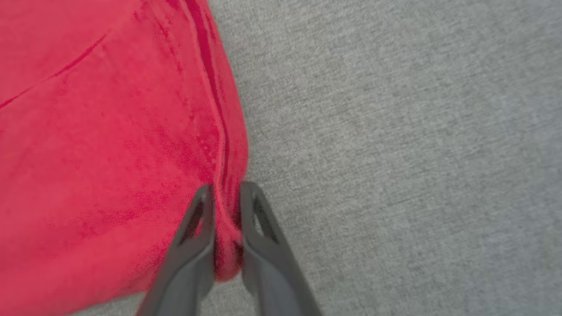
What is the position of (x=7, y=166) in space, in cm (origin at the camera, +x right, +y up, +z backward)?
(-11.4, -0.3, -12.5)

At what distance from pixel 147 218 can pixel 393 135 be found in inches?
3.65

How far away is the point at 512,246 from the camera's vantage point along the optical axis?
124 mm

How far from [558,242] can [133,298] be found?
144mm

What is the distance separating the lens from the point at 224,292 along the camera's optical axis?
4.75 inches

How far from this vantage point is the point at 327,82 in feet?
0.435

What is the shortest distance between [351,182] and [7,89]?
148 millimetres

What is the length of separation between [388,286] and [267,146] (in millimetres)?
62

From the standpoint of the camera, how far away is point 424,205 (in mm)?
126

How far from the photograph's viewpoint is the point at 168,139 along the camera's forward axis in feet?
0.412

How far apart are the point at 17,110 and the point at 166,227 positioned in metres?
0.084

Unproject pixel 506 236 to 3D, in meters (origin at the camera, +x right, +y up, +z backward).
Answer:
(0.071, -0.025, -0.124)

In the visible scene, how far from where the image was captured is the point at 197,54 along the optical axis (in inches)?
5.08

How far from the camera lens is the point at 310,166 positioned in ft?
0.418

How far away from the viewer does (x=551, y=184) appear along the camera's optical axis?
12.7 centimetres

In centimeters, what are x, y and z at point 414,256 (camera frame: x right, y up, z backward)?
(4.3, -3.3, -12.3)

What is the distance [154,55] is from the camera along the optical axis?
0.131 metres

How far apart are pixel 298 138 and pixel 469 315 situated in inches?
3.11
